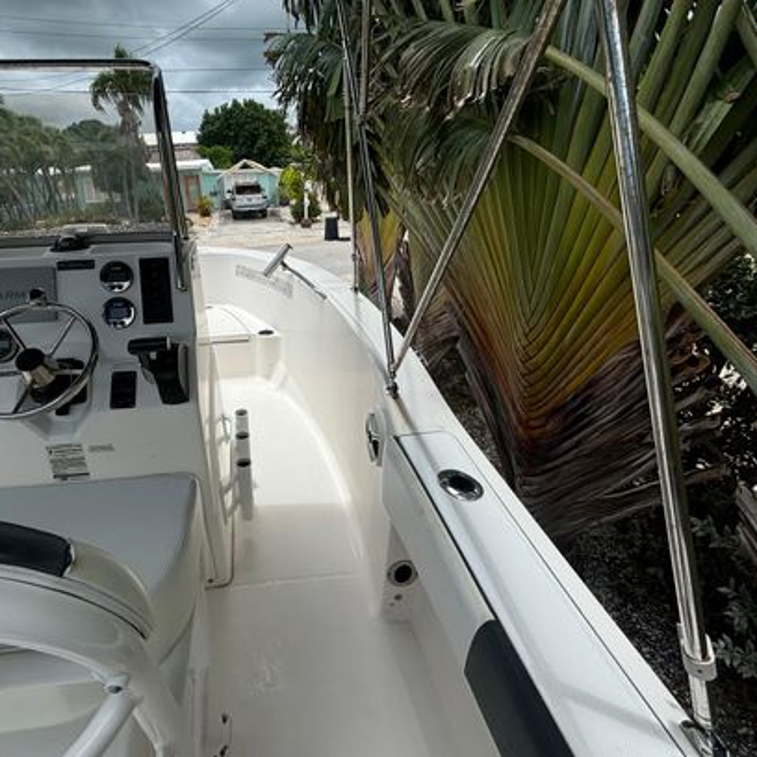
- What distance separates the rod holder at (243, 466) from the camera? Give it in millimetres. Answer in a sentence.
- The estimated depth of the rod holder at (243, 466) from the camera is 1448 millimetres.
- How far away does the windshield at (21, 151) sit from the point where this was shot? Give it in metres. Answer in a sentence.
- Along the camera's viewing axis, the windshield at (21, 151) is 1.343 metres out.
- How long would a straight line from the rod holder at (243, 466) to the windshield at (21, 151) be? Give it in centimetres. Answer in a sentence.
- The distance separating the rod holder at (243, 466) and the windshield at (21, 151) is roughly 90.3 centimetres.
